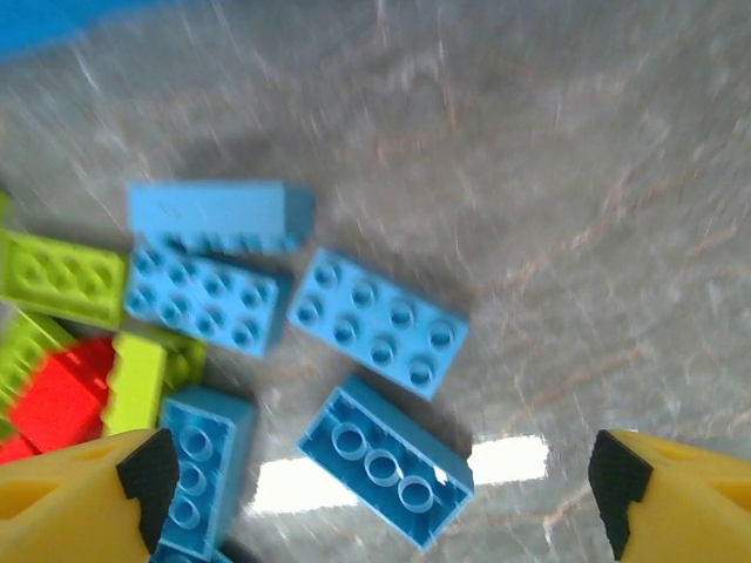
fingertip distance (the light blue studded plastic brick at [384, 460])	9.9 centimeters
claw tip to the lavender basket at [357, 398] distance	no lavender basket visible
